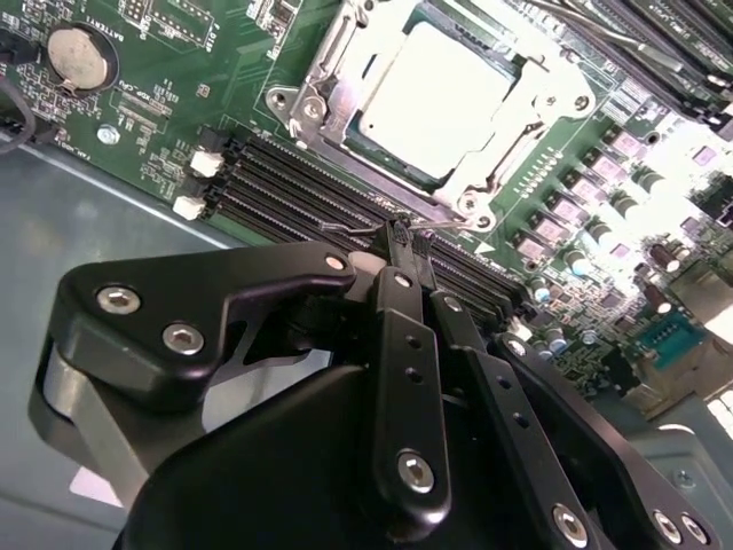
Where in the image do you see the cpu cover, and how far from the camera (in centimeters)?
(538,96), 15.6 centimeters

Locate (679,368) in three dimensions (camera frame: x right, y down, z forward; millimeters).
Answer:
(144, 44, 205)

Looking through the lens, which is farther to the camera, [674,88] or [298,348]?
[674,88]

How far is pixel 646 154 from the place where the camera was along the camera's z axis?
170 millimetres

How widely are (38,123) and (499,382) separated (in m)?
0.188

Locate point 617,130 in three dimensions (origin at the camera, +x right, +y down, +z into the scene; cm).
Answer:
(9.2, -5.1, 16.3)

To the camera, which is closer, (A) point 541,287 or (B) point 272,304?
(B) point 272,304

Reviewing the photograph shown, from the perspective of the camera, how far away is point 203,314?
0.079 meters

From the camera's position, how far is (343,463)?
0.070 meters

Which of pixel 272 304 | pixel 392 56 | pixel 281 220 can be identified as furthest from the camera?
pixel 281 220

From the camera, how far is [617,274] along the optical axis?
20.0 centimetres

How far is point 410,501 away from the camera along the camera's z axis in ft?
0.197

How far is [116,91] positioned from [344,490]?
0.167m

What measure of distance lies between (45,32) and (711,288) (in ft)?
0.886

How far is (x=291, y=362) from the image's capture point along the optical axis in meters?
0.115

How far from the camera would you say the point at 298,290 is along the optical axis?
0.337 ft

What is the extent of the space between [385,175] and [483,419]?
0.112 m

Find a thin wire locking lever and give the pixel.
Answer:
[356,227]

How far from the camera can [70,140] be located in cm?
17.7
